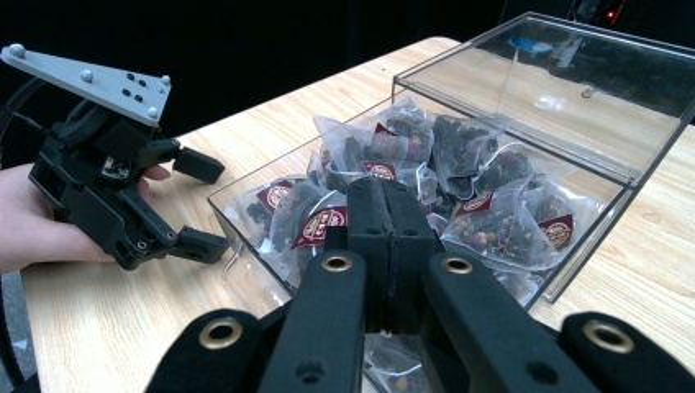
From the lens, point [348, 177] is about 18.0 centimeters away.
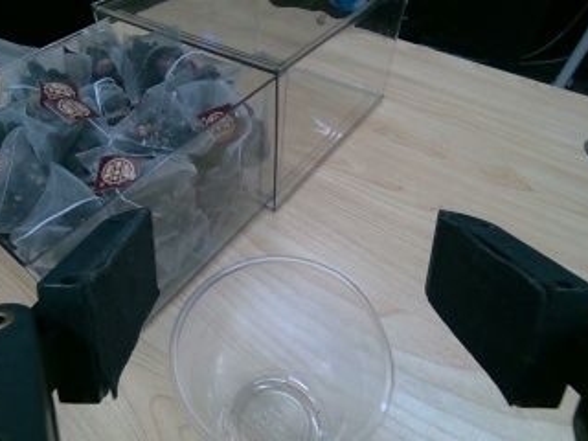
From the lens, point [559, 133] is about 37.3 centimeters away.
